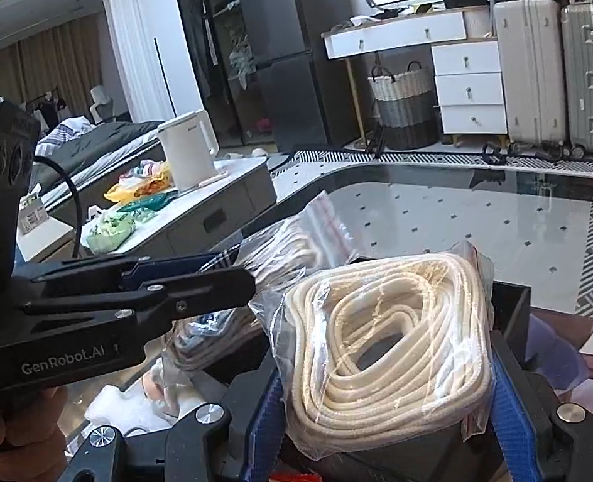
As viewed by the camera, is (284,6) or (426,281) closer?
(426,281)

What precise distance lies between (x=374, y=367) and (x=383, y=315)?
0.021m

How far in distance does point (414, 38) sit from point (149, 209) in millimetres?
1464

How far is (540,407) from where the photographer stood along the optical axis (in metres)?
0.068

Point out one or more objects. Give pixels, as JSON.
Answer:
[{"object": "lace bag", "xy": [272, 242]}]

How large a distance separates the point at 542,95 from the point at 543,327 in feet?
5.357

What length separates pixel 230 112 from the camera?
2950 mm

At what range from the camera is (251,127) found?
112.78 inches

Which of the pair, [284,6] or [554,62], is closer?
[554,62]

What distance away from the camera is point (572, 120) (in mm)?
1342

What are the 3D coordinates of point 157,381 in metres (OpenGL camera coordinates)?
(-0.109, -0.102, -0.264)

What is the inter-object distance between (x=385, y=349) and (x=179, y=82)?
11.440ft

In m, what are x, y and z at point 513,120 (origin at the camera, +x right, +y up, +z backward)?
(0.994, 0.584, -1.544)

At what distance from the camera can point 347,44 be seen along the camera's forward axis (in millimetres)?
1936

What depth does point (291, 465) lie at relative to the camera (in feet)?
0.628

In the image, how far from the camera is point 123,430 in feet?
0.764

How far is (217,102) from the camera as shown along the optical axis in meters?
2.982

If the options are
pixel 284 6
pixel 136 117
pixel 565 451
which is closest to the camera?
pixel 565 451
